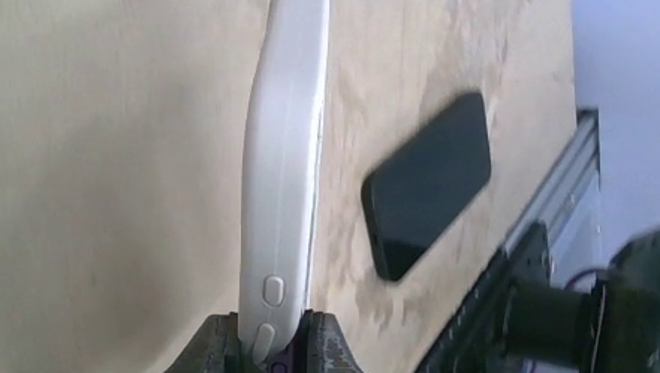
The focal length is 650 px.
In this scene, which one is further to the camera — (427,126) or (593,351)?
(593,351)

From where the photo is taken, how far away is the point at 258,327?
0.116m

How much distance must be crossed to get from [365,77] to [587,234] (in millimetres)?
489

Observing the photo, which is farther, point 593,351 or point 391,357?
point 593,351

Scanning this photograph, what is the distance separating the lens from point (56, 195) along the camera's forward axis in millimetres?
200

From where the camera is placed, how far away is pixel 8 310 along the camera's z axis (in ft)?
0.618

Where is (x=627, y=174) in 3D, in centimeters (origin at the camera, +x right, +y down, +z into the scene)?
(32.5, -1.2, 71.3)

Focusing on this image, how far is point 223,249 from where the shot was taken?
264 millimetres

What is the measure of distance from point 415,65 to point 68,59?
0.228m

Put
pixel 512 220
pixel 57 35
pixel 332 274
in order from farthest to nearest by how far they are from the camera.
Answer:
pixel 512 220, pixel 332 274, pixel 57 35

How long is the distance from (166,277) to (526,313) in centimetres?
33.3

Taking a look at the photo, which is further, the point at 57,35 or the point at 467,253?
the point at 467,253

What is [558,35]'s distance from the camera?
605 millimetres

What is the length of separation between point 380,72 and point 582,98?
0.424 meters

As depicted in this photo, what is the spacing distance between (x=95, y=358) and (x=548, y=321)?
0.360m

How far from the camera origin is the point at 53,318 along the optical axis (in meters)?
0.201

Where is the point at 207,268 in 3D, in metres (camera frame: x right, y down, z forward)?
(-0.050, 0.033, 0.257)

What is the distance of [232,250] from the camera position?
268 millimetres

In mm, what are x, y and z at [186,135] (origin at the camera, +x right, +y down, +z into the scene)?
(-55, -19, 243)

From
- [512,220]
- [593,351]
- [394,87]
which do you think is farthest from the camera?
[512,220]

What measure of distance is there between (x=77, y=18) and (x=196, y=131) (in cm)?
6.2

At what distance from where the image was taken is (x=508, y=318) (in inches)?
19.53

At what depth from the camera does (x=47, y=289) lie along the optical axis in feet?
0.652
